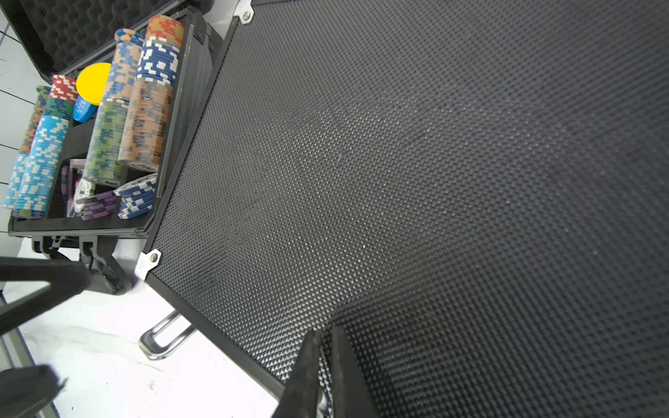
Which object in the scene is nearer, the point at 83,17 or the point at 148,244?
the point at 148,244

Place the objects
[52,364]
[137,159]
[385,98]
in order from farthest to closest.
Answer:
1. [52,364]
2. [137,159]
3. [385,98]

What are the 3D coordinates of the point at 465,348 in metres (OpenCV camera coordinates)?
(0.049, 0.046, 0.082)

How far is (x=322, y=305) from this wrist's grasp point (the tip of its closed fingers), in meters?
0.016

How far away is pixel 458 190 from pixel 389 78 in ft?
0.197

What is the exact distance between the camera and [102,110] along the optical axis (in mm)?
219

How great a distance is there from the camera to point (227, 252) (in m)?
0.135

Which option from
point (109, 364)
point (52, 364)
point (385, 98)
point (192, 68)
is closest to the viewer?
point (385, 98)

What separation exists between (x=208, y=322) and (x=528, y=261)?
0.148 meters

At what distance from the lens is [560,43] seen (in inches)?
3.37

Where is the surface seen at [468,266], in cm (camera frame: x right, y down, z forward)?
(5.1, 2.0, 8.5)

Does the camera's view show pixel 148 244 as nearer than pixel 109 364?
Yes

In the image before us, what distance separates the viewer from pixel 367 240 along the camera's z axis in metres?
0.103

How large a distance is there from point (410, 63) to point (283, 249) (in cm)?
10.4

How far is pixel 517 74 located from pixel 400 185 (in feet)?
0.189

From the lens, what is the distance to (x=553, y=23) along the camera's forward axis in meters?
0.088

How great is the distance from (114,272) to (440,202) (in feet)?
0.973

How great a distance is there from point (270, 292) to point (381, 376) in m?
0.061

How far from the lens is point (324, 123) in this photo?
0.124 m

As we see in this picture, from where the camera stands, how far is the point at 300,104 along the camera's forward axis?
13.4 centimetres

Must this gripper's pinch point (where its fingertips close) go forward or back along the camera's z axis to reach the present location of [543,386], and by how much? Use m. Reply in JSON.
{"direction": "back", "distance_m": 0.022}

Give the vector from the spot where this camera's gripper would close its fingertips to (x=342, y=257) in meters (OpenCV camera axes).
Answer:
(0.006, -0.029, 0.012)

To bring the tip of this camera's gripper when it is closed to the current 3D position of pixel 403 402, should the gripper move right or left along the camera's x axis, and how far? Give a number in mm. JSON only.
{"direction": "right", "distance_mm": 28}

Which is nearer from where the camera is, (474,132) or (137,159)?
(474,132)

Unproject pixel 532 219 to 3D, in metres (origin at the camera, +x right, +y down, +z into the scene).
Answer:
(0.069, 0.004, 0.078)

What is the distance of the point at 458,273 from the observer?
0.283ft

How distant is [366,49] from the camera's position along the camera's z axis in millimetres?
122
